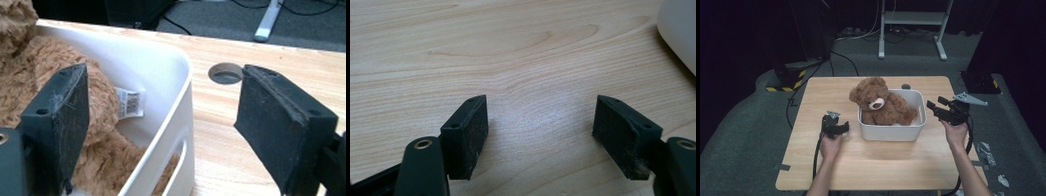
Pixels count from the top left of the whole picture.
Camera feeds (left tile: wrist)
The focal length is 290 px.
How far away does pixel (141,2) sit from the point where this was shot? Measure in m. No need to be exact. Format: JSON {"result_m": 1.60}
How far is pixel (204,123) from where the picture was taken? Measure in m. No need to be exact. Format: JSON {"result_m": 0.36}
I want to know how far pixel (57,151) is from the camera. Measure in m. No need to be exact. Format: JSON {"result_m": 0.07}
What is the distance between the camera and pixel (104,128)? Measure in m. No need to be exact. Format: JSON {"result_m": 0.21}
